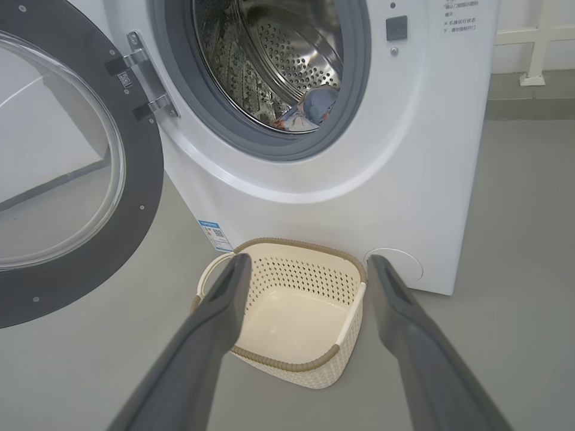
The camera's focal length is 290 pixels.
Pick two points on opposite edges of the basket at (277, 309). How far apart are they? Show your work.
Physical size ≈ 22.2 cm
Edge pixels: (258, 368), (300, 242)
Apparent size = √((300 − 258)² + (368 − 242)²) = 133 px
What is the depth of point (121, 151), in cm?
45.0
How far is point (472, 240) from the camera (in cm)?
58.5
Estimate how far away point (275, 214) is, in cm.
55.2
